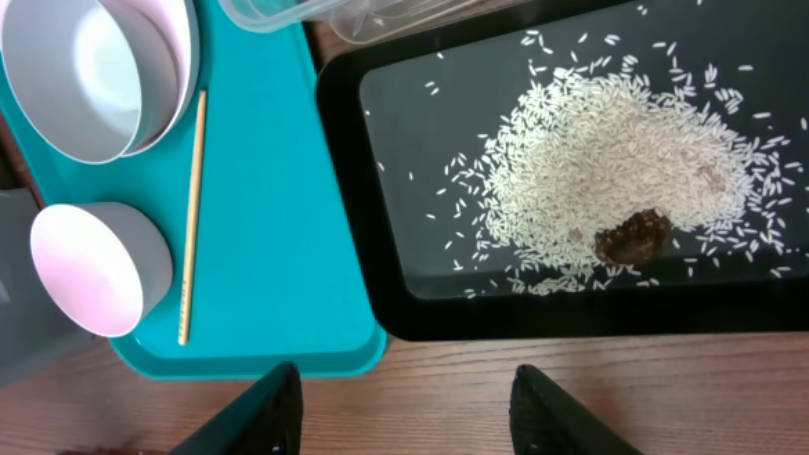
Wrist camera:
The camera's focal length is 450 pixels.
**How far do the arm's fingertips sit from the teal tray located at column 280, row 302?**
roughly 29.9 centimeters

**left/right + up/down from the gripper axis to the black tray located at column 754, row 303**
19.8 centimeters right, 7.5 centimeters down

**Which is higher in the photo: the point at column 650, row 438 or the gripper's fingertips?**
the gripper's fingertips

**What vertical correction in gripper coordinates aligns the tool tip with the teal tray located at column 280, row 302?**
14.3 centimeters down

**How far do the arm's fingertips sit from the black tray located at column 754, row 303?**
roughly 25.5 centimeters

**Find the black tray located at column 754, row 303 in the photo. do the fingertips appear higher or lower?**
lower

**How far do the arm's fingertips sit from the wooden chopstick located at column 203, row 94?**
roughly 30.4 centimeters

